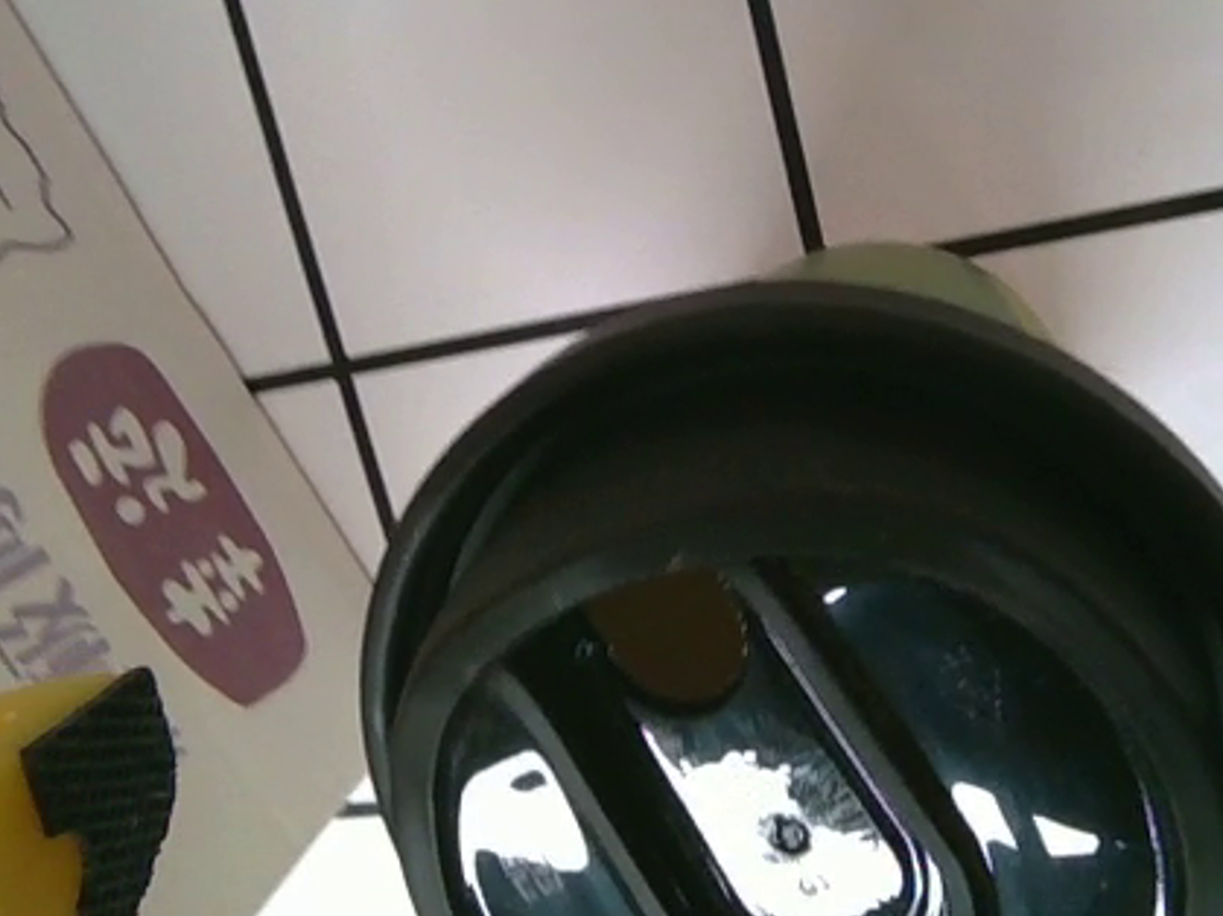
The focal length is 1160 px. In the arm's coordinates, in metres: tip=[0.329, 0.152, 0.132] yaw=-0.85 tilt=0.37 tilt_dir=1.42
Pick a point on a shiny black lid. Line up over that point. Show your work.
Shiny black lid: pixel (827, 701)
Where the gripper would land: (728, 709)
Offset right in the image: about 0.008 m
Offset up in the image: about 0.002 m
Image right, in the arm's axes = (cos(yaw), sin(yaw)) = (cos(-0.85), sin(-0.85)) = (0.660, -0.751)
Image up, in the arm's axes = (-sin(yaw), cos(yaw)) = (0.751, 0.660)
Move = offset right * image right + offset up * image up = 0.008 * (0.660, -0.751) + 0.002 * (0.751, 0.660) = (0.007, -0.005) m
New position = tip + move = (0.329, 0.152) + (0.007, -0.005) = (0.336, 0.147) m
Distance to move = sqrt(0.007^2 + (-0.005)^2) = 0.009 m
Already lined up (within 0.02 m)? 0.009 < 0.02, so yes
